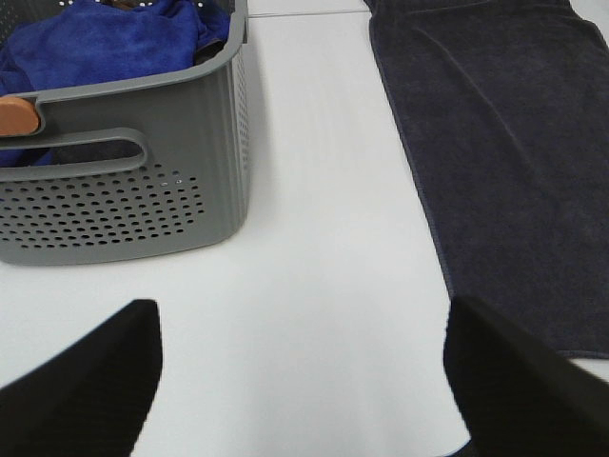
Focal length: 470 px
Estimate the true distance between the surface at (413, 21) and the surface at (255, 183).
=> 378 mm
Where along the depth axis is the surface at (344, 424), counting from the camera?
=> 337 mm
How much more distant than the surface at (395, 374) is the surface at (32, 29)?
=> 110 mm
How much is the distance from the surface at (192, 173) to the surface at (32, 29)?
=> 272 mm
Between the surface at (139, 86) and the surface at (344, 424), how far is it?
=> 264 mm
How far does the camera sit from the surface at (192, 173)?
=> 344 mm
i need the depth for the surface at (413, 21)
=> 683 mm
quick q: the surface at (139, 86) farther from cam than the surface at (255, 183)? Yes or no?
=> no
